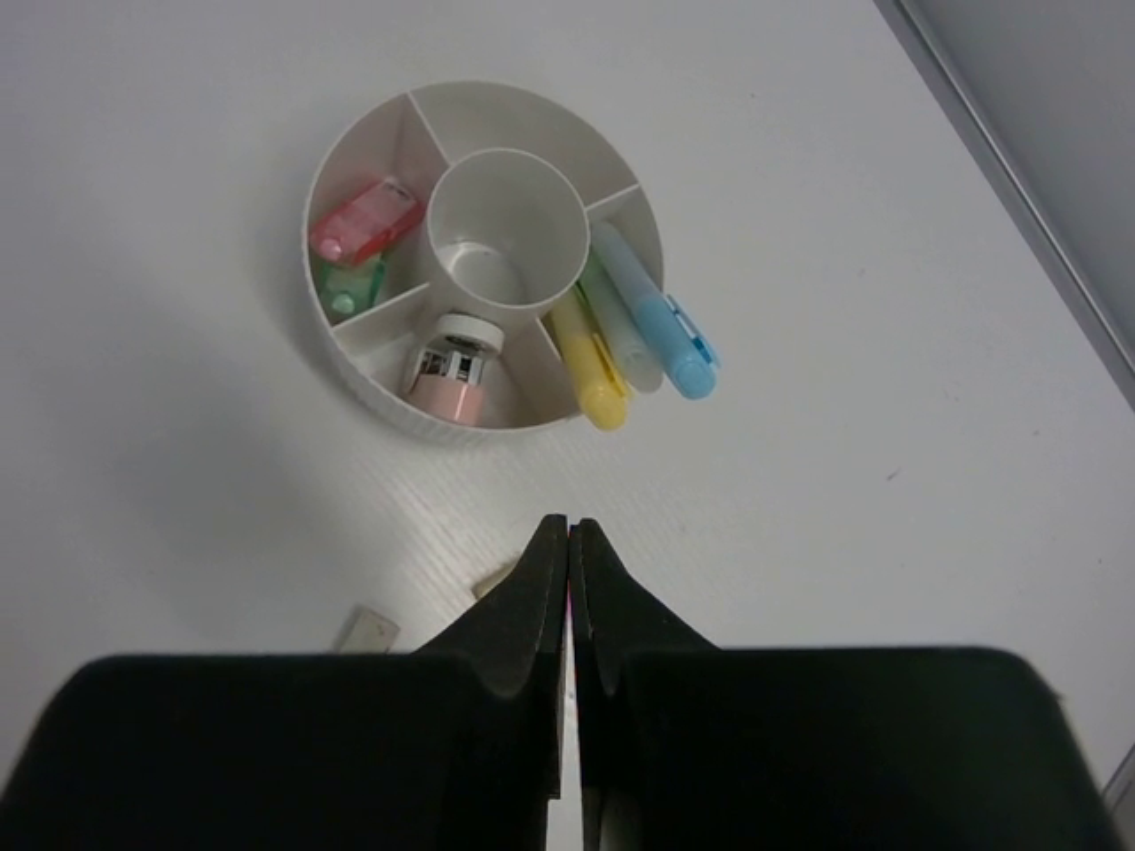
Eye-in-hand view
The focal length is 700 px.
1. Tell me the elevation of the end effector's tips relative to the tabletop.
21.6 cm
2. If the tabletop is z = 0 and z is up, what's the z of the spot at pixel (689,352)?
14.3 cm
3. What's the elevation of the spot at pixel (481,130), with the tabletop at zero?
7.0 cm
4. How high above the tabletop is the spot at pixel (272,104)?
0.0 cm
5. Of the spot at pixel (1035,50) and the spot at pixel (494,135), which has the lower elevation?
The spot at pixel (1035,50)
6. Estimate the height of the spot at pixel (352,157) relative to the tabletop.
8.2 cm
